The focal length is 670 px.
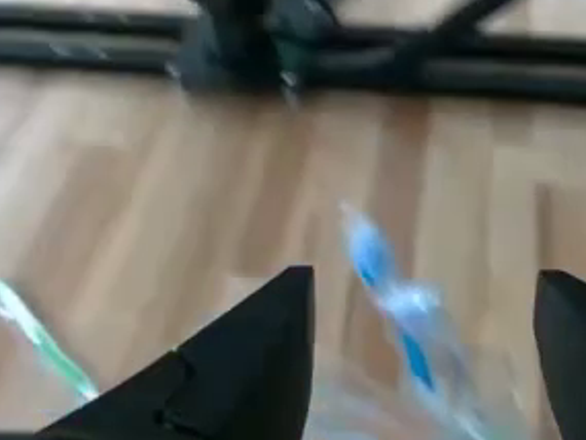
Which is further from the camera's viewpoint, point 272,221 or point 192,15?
point 192,15

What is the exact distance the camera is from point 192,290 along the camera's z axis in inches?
19.47

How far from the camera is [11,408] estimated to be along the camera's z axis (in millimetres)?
457

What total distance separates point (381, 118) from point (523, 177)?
0.443 ft

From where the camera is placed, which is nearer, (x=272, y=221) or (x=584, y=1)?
(x=272, y=221)

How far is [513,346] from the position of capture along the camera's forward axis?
1.433ft

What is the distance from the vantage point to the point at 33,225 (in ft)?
1.800

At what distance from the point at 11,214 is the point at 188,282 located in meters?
0.166

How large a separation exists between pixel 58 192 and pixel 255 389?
0.532 meters

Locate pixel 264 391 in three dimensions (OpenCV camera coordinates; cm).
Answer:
(-0.3, 1.9, 7.4)

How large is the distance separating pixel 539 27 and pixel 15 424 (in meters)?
0.546

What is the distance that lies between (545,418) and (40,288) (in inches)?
14.39

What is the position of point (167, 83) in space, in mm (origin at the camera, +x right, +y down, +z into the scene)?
(-116, -129, 635)

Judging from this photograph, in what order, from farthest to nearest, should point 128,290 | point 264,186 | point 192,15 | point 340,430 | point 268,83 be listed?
point 192,15 → point 268,83 → point 264,186 → point 128,290 → point 340,430

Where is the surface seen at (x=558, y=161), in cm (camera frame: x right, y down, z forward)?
(21.9, -4.8, 52.7)

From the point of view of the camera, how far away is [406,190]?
529mm

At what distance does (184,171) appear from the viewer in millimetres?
566

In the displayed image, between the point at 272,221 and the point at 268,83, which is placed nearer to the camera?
the point at 272,221

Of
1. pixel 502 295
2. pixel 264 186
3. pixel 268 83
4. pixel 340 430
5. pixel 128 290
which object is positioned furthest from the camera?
pixel 268 83

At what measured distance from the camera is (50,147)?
600 millimetres

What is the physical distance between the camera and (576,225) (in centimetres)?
48.8

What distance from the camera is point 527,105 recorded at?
56.8 centimetres

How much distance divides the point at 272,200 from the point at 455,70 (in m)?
0.204
